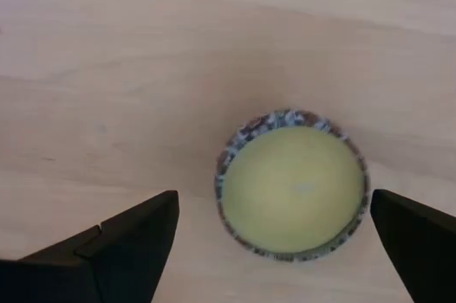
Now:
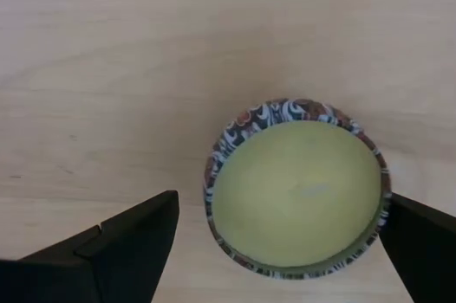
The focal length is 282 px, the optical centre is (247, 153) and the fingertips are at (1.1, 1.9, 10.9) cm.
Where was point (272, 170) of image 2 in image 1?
[273, 165]
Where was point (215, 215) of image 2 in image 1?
[224, 198]
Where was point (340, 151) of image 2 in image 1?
[329, 155]
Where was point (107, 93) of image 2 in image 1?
[137, 95]
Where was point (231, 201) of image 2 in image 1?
[238, 189]
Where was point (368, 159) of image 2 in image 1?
[353, 163]
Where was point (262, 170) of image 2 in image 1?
[265, 163]
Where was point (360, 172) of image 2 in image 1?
[345, 174]
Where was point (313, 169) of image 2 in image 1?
[307, 167]
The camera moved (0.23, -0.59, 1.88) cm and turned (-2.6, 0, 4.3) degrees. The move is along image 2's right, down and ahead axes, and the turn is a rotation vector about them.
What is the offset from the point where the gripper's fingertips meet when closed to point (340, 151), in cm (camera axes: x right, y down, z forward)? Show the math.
Same point in image 1: (329, 155)
Lens distortion: small
Without the rotation = (329, 155) rotated by (2.6, 0, -4.3) degrees = (329, 136)
Shift in y = 136 - 151 = -15 px
Pixels from centre = 136 - 153 = -17 px
Depth = (focal length · move down - pixels from centre · move ahead) / shift = (282 · (-0.59) - (-17) · 1.88) / (-15) = (-166.38 - (-31.96)) / (-15) = -134.42 / (-15) = 9.0 cm
Right of the camera = (x - centre x) · depth / focal length = (340 - 247) · 9.0 / 282 = 3.0 cm
Down from the camera = (y - centre y) · depth / focal length = (151 - 153) · 9.0 / 282 = -0.1 cm
Offset = (right, down, depth) - fingertips = (3.0, -0.1, 9.0) - (1.1, 1.9, 10.9) = (1.9, -2.0, -1.9) cm
Between the fingers? no
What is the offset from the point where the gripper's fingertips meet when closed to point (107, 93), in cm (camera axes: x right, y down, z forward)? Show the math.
Same point in image 1: (137, 95)
Lens distortion: small
Without the rotation = (137, 95) rotated by (2.6, 0, -4.3) degrees = (131, 90)
Shift in x = 131 - 107 = 24 px
Pixels from centre = 131 - 247 = -116 px
Depth = (focal length · move right - pixels from centre · move ahead) / shift = (282 · 0.23 - (-116) · 1.88) / 24 = (64.86 - (-218.08)) / 24 = 282.94 / 24 = 11.8 cm
Right of the camera = (x - centre x) · depth / focal length = (107 - 247) · 11.8 / 282 = -5.9 cm
Down from the camera = (y - centre y) · depth / focal length = (93 - 153) · 11.8 / 282 = -2.5 cm
Offset = (right, down, depth) - fingertips = (-5.9, -2.5, 11.8) - (1.1, 1.9, 10.9) = (-7.0, -4.4, 0.9) cm
Between the fingers? no
